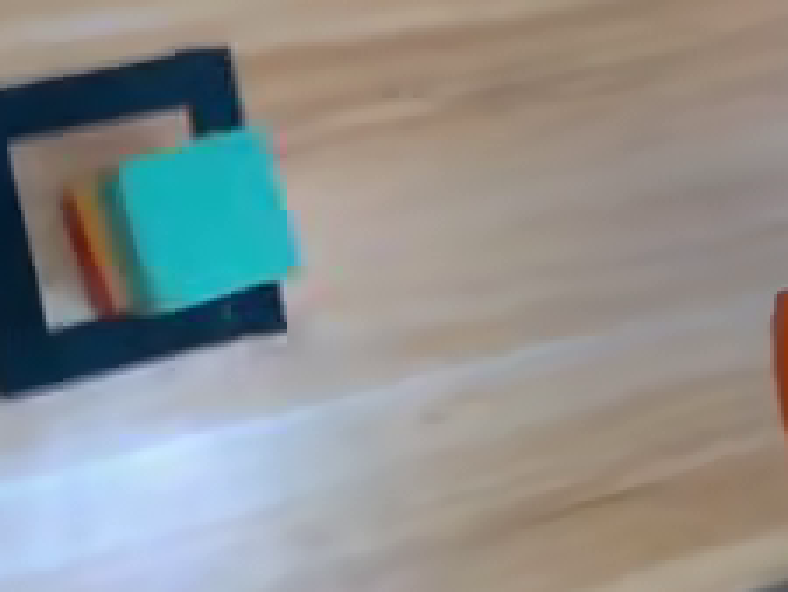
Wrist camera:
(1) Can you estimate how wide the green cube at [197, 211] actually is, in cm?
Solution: about 4.9 cm
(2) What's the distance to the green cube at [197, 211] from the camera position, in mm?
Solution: about 397 mm
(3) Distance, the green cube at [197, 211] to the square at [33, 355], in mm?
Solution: about 96 mm
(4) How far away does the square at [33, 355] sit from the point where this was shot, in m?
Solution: about 0.459 m
